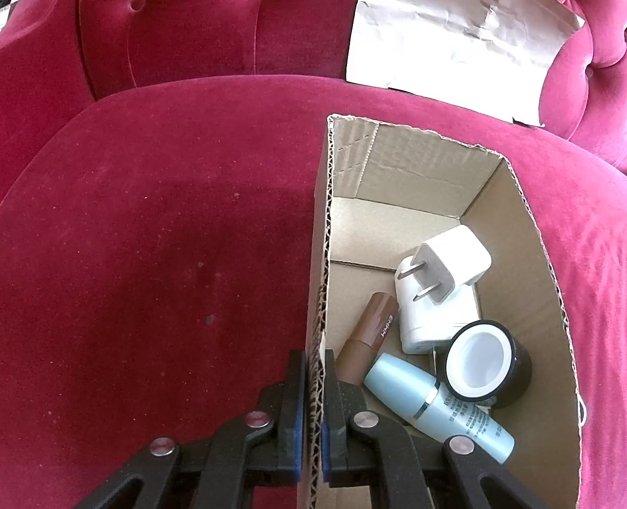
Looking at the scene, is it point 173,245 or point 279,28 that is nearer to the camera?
point 173,245

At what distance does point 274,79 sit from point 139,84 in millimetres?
216

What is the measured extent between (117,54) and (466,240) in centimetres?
50.0

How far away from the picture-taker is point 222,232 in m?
0.196

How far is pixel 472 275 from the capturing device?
0.129 metres

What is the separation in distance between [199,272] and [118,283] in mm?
57

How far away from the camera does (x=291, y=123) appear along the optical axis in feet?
0.898

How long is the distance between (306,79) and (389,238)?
0.855 ft

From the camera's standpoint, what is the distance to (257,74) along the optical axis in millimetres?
365

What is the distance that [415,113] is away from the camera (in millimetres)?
307

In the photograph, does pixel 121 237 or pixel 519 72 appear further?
pixel 519 72

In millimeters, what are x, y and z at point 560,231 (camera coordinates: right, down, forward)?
(246, -30, 233)

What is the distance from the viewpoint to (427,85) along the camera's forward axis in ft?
1.122

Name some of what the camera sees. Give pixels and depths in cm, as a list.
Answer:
- charger [443,274]: 13.1 cm
- cardboard box [543,254]: 12.6 cm
- sofa seat [139,259]: 18.0 cm
- jar [487,369]: 11.0 cm

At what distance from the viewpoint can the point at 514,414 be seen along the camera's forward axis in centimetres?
11.9

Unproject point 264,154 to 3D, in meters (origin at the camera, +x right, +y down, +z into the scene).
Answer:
(-0.040, -0.084, 0.244)

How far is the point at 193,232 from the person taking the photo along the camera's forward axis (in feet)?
0.639

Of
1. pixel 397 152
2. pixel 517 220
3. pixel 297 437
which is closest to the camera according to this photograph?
pixel 297 437
